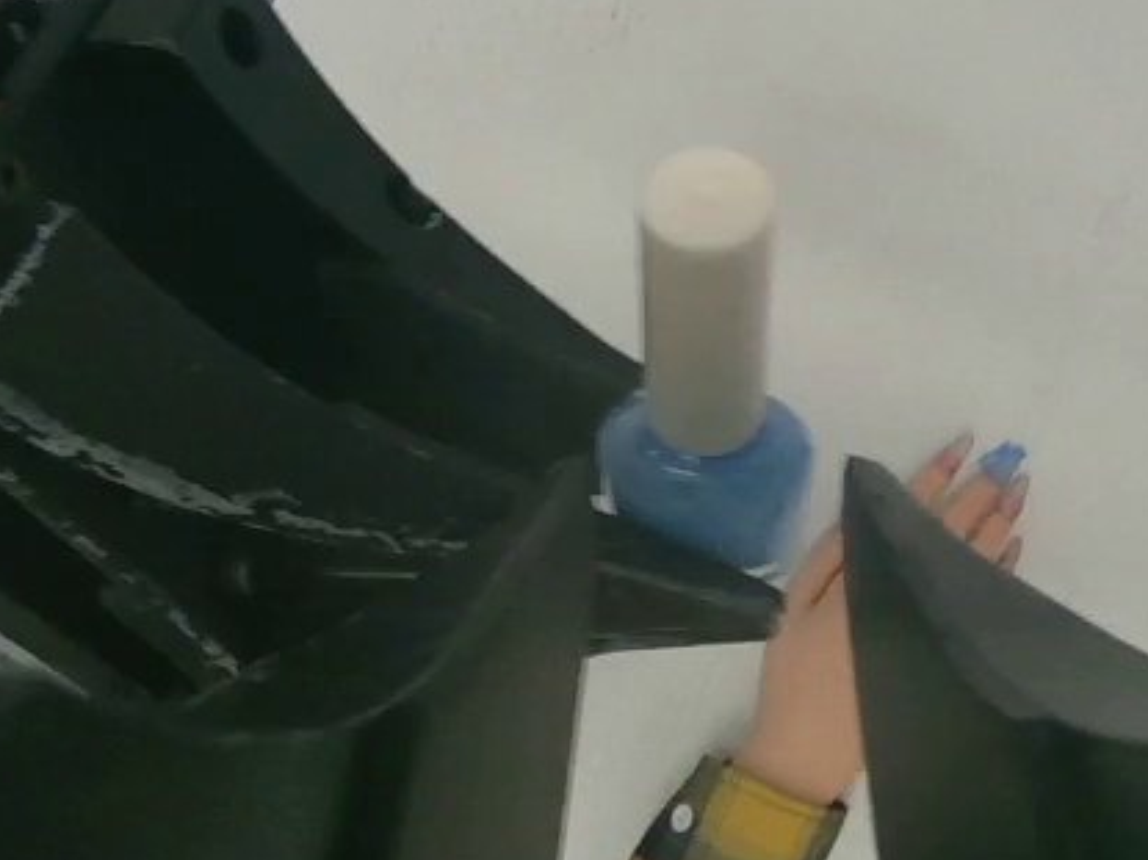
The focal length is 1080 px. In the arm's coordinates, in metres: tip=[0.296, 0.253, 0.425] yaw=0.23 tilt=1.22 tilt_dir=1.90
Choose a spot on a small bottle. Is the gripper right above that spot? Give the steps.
Small bottle: pixel (706, 463)
Going straight down, the gripper lands at: (715, 481)
Gap right in the image ≈ -0.001 m
Gap up in the image ≈ 0.002 m
Image right, in the arm's axes = (cos(yaw), sin(yaw)) = (cos(0.23), sin(0.23)) = (0.974, 0.228)
Image up, in the arm's axes = (-sin(yaw), cos(yaw)) = (-0.228, 0.974)
Move = gap right × image right + gap up × image up = -0.001 × (0.974, 0.228) + 0.002 × (-0.228, 0.974) = (-0.001, 0.002) m
New position = tip + move = (0.296, 0.253) + (-0.001, 0.002) = (0.295, 0.255) m
Length of the move = √((-0.001)² + 0.002²) = 0.002 m
Lined up (within 0.02 m)? 0.002 < 0.02, so yes
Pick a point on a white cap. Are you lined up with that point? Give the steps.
White cap: pixel (706, 208)
Going straight down, the gripper lands at: (715, 481)
Gap right in the image ≈ 0.011 m
Gap up in the image ≈ 0.020 m
Image right, in the arm's axes = (cos(yaw), sin(yaw)) = (cos(0.23), sin(0.23)) = (0.974, 0.228)
Image up, in the arm's axes = (-sin(yaw), cos(yaw)) = (-0.228, 0.974)
Move = gap right × image right + gap up × image up = 0.011 × (0.974, 0.228) + 0.020 × (-0.228, 0.974) = (0.006, 0.022) m
New position = tip + move = (0.296, 0.253) + (0.006, 0.022) = (0.302, 0.275) m
Length of the move = √(0.006² + 0.022²) = 0.023 m
Lined up (within 0.02 m)? 0.023 ≥ 0.02, so no
